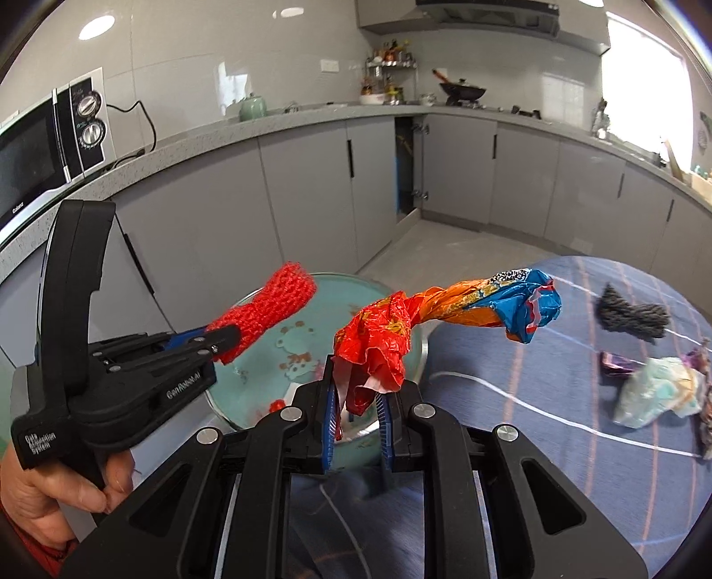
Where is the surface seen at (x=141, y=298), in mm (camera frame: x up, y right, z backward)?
(-13, -460, -470)

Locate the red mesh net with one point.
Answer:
[272, 307]

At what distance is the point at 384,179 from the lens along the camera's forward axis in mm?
1201

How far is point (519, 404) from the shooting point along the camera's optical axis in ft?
0.522

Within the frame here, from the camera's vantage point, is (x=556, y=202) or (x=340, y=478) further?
(x=556, y=202)

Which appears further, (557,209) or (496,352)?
(557,209)

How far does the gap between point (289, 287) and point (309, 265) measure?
2.395 ft

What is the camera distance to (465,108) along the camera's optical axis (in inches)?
47.52

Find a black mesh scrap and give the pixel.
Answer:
[632, 313]

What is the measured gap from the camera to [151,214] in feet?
1.434

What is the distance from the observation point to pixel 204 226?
1.842ft

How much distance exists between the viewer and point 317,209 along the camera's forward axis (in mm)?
891

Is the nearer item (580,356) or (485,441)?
(485,441)

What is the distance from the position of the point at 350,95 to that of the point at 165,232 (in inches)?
66.61

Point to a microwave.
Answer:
(45, 146)

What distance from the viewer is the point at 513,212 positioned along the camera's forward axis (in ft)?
4.679

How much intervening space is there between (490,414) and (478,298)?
89 millimetres

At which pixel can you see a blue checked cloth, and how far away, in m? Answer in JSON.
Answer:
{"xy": [556, 423], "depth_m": 0.143}

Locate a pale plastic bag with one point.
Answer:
(654, 392)

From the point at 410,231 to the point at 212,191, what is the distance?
1.338 m

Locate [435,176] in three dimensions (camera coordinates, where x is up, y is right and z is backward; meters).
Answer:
(0.736, 0.528, -1.578)

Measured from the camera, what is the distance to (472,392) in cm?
16.8

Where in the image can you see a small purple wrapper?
[616, 363]
